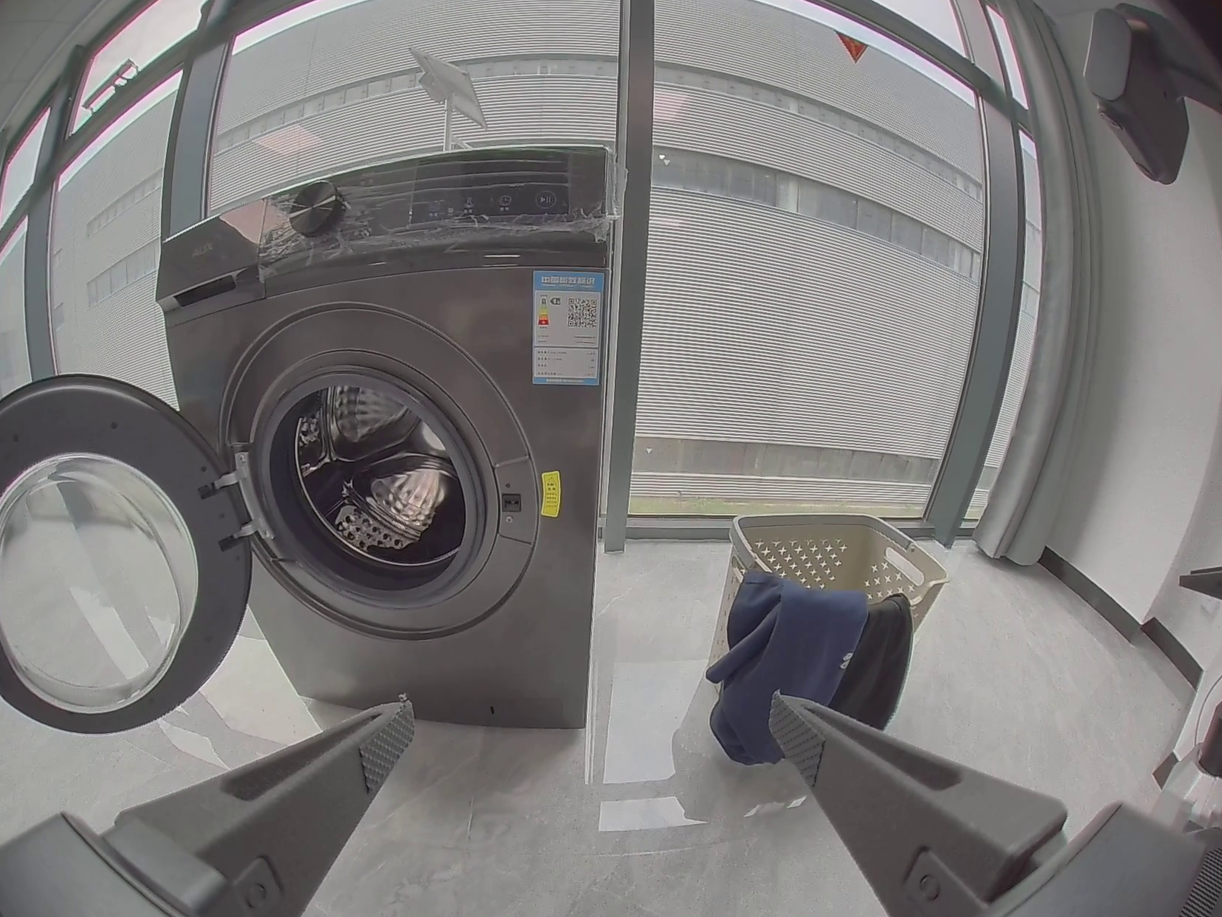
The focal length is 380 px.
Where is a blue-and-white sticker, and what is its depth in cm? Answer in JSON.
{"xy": [567, 299], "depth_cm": 33.6}
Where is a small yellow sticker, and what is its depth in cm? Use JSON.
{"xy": [552, 476], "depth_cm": 41.8}
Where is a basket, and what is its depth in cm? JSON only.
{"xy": [823, 551], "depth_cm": 73.5}
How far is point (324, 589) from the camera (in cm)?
50.7
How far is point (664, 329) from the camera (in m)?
1.075
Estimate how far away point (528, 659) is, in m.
0.551
